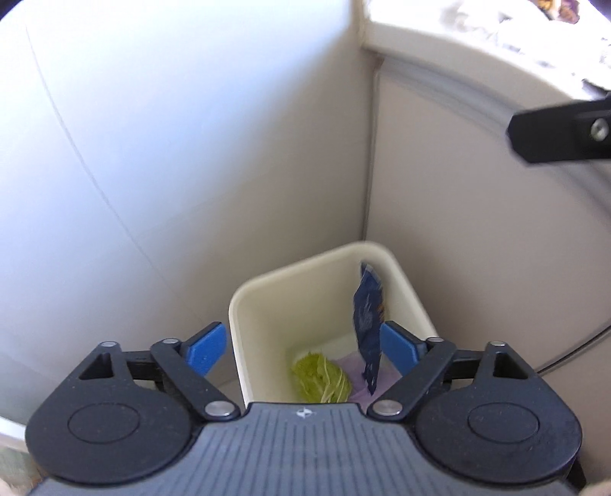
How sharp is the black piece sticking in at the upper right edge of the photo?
Slightly blurry
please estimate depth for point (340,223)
0.450m
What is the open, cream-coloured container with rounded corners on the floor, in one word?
Bin
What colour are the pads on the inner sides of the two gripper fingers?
The pads are blue.
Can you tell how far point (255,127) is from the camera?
0.265m
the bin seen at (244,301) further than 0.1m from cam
yep
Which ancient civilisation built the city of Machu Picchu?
Machu Picchu was built by the Inca.
